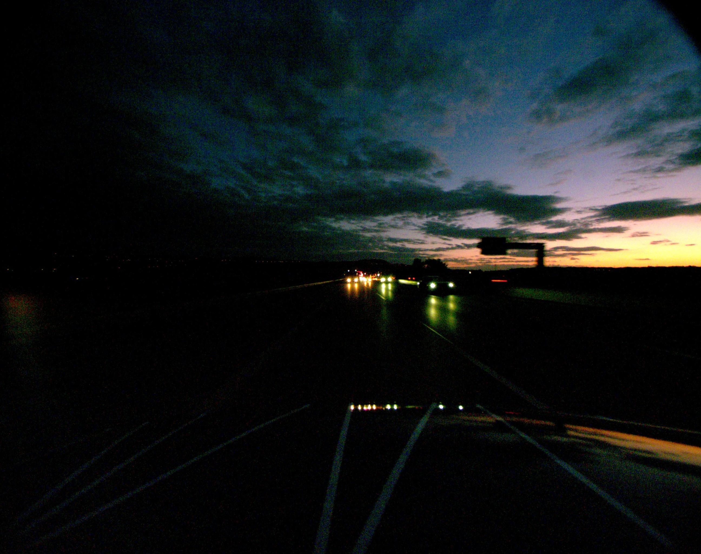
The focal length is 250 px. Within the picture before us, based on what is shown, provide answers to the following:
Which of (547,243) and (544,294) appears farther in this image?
(547,243)

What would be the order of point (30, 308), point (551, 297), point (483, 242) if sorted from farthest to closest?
point (483, 242)
point (30, 308)
point (551, 297)

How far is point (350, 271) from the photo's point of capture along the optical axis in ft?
213

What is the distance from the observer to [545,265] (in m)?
40.8

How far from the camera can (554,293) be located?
491 inches

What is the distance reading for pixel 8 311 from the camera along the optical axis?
56.0ft

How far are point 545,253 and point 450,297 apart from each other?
3493 cm

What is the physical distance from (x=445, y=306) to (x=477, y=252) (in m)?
33.2

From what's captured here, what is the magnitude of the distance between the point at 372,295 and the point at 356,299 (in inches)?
118

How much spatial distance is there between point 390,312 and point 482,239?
3651cm

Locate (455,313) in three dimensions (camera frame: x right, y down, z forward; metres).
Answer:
(4.32, 1.42, 10.28)

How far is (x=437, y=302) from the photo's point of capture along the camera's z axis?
47.6 ft

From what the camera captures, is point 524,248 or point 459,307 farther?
point 524,248

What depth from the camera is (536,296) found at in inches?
536

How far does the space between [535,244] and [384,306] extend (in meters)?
40.4

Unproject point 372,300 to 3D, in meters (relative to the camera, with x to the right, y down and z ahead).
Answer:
(1.34, 1.40, 16.26)

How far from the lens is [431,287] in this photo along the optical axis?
22.6m

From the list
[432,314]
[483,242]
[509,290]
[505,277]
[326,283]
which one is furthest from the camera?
[326,283]

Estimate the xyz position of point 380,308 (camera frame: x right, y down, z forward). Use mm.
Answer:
(1464, 1470, 12500)

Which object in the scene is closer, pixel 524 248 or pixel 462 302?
pixel 462 302

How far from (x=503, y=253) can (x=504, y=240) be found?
202 cm

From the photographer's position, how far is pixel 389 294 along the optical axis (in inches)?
822

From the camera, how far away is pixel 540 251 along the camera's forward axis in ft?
136
